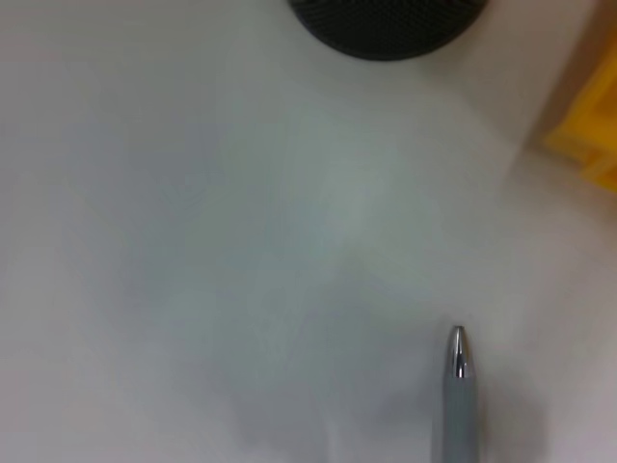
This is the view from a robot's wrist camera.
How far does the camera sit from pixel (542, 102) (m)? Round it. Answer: 0.21 meters
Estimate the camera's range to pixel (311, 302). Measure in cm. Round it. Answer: 21 centimeters
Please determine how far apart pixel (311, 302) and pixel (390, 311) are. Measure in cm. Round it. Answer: 3 centimeters
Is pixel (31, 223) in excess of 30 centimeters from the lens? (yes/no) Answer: No
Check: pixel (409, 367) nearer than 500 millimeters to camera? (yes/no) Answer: Yes
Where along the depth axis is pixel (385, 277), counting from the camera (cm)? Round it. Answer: 21 centimeters
